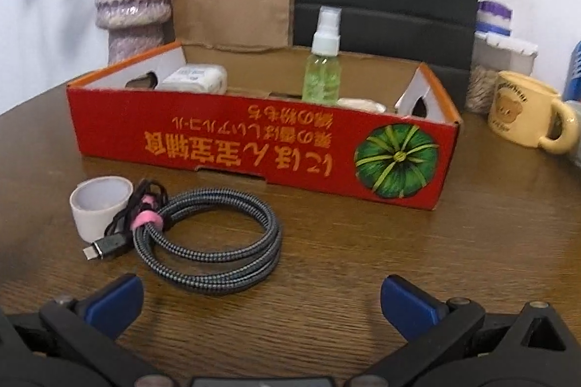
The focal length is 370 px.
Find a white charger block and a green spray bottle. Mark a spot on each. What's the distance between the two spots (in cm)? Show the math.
White charger block: at (193, 79), depth ~ 39.5 cm
Green spray bottle: at (321, 72), depth ~ 29.6 cm
Offset in the image plane ~ 13.2 cm
Depth offset = 39.5 - 29.6 = 9.9 cm
Distance = sqrt(offset in the image plane**2 + depth offset**2) = sqrt(13.2**2 + 9.9**2) = 16.5 cm
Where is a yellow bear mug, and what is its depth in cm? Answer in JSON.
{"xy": [523, 116], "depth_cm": 36.3}
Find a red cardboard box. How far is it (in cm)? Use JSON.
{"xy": [262, 151], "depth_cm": 26.8}
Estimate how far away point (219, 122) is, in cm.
26.4
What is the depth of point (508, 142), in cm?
38.0
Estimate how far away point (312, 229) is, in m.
0.24
